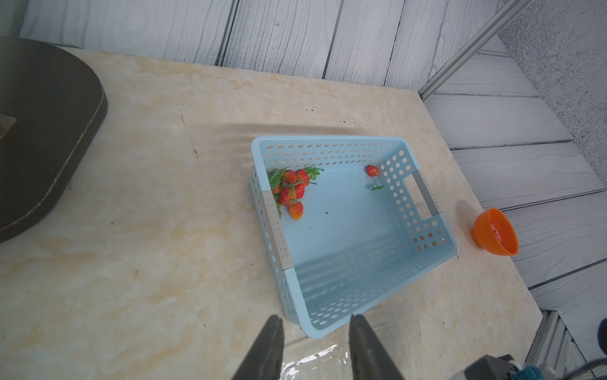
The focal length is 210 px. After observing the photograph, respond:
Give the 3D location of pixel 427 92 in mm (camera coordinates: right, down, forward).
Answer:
(393, -324, 703)

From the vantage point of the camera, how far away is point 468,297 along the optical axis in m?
0.441

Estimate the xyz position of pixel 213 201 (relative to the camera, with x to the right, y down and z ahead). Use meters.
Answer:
(-0.122, 0.005, 0.275)

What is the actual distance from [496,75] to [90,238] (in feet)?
2.978

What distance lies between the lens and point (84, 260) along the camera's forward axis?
20.0 cm

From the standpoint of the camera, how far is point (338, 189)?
1.236ft

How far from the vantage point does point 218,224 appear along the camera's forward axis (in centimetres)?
26.7

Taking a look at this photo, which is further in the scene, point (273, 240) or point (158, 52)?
point (158, 52)

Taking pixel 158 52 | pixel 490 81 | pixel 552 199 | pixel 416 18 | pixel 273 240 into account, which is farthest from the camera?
pixel 490 81

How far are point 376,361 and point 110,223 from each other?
274 millimetres

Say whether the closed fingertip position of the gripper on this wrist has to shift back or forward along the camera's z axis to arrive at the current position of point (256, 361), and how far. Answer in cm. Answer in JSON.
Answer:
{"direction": "back", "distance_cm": 2.9}

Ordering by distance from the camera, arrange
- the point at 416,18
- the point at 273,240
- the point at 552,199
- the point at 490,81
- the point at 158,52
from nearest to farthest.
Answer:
the point at 273,240 → the point at 158,52 → the point at 416,18 → the point at 552,199 → the point at 490,81

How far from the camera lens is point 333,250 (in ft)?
1.068

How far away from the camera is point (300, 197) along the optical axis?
1.027ft

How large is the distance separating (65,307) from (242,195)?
0.187m

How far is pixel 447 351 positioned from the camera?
36.3cm

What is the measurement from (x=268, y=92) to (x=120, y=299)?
34.9cm

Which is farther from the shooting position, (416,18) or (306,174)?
(416,18)

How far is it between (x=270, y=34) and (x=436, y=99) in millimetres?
605

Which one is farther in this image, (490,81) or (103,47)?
(490,81)

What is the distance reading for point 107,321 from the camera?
0.193 metres

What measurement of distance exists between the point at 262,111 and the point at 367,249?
28.4cm

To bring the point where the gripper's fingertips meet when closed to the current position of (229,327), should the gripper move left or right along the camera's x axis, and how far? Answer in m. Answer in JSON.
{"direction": "left", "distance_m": 0.087}

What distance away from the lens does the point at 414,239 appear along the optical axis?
385 mm

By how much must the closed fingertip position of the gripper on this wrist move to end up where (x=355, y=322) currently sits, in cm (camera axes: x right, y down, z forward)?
(1.9, -0.3, -0.9)

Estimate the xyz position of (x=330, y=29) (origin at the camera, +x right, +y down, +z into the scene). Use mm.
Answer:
(42, -304, 412)

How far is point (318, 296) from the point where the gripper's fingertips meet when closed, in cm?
20.6
